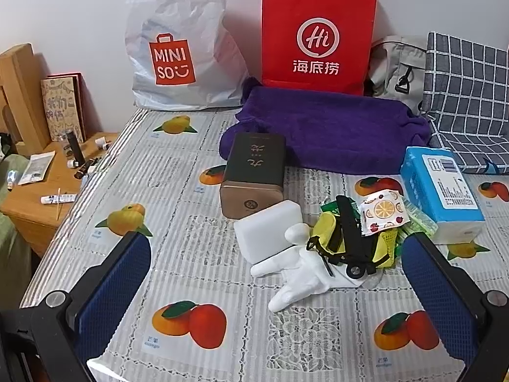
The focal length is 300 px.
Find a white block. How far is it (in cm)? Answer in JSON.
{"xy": [270, 232], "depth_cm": 33.9}
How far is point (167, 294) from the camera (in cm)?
30.3
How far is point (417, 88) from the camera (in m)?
0.608
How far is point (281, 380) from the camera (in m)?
0.234
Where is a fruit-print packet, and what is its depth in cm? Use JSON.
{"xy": [382, 210], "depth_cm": 35.8}
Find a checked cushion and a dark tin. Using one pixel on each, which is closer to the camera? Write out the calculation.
Checked cushion: at (468, 83), depth ≈ 55.3 cm
Dark tin: at (253, 176), depth ≈ 38.3 cm
Compare the depths: 38.3 < 55.3
Closer to the camera: dark tin
